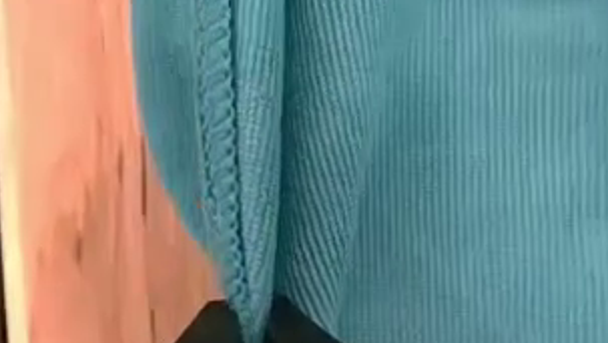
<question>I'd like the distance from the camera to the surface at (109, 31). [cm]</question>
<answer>13.1 centimeters</answer>
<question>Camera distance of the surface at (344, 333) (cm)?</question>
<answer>11.7 centimeters</answer>
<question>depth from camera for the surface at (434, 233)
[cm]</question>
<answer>11.9 centimeters</answer>
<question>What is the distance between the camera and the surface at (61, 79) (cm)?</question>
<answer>13.2 centimeters</answer>
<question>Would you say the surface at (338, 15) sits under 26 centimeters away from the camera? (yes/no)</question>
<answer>Yes</answer>
